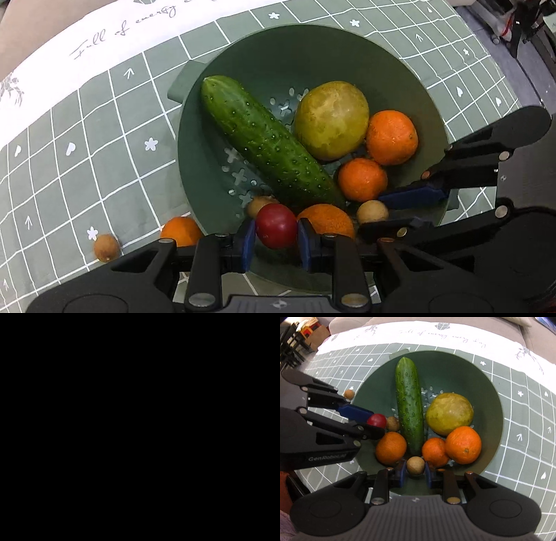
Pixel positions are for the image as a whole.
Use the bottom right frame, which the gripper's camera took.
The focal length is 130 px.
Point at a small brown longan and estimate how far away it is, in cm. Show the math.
Pixel: (415, 465)
Edge pixels: (415, 456), (415, 476)
Size in pixels = 476 − 456 = 20 px
Actual size ≈ 2.2 cm
Distance from the camera = focal length × actual size / size in pixels = 130 × 2.2 / 20 = 14.3 cm
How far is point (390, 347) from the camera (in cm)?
30.1
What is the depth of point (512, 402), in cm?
19.8
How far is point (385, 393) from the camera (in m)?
0.209
